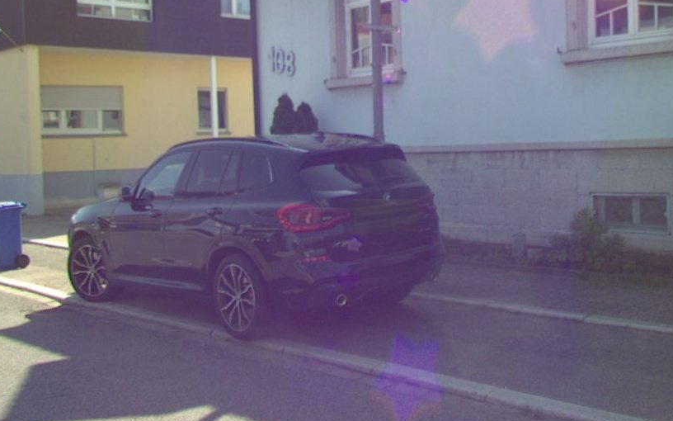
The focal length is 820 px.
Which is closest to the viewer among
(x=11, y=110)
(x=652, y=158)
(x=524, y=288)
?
(x=524, y=288)

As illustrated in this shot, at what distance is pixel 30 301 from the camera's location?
9.64 meters

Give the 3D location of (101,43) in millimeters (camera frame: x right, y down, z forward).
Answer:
(-6120, -4253, 21417)

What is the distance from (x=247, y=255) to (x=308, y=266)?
726 mm

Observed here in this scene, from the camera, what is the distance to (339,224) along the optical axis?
21.5 feet

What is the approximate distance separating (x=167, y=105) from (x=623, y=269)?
17646 mm

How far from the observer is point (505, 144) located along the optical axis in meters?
10.2

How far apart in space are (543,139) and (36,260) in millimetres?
7987

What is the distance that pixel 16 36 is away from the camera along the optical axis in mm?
20470

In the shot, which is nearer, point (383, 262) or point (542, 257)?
point (383, 262)

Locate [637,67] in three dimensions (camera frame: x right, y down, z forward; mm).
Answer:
(3308, -1532, 8880)

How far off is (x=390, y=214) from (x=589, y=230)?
3.04 metres

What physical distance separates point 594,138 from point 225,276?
4.71 meters

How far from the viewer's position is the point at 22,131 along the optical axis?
20.7m

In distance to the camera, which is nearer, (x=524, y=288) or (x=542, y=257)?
(x=524, y=288)

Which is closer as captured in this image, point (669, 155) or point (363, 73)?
point (669, 155)

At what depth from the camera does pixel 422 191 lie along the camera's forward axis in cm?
686

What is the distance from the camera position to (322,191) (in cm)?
663

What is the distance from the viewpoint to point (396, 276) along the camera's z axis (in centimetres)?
676

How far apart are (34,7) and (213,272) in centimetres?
1561

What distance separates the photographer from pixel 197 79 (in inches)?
965

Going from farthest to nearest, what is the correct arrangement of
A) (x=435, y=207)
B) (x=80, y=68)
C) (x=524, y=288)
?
(x=80, y=68), (x=524, y=288), (x=435, y=207)

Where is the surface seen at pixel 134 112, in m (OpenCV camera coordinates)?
(-5.73, -2.73, 23.52)
